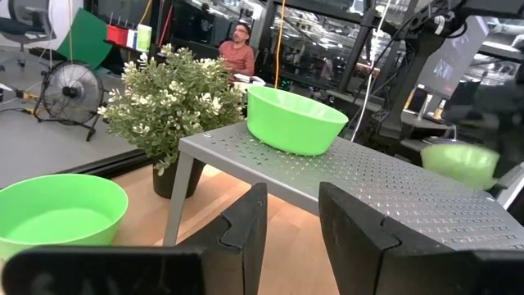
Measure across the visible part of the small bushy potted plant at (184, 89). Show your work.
Actual size ≈ 14.8 cm
Edge pixels: (134, 144), (213, 59)
Size in the image = √((213 − 134)² + (144 − 59)²) = 116 px
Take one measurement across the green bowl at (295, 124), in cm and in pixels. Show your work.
Actual size ≈ 9.8 cm
Edge pixels: (248, 110), (336, 135)
Size in the image = √((336 − 248)² + (135 − 110)²) = 91 px
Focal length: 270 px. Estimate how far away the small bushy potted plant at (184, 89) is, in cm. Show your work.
Distance = focal length × actual size / size in the image = 270 × 14.8 / 116 = 34.4 cm
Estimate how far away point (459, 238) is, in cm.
20.6
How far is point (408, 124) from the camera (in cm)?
111.5
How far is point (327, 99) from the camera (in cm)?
132.0
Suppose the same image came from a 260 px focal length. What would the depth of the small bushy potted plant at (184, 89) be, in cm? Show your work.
Distance = focal length × actual size / size in the image = 260 × 14.8 / 116 = 33.2 cm
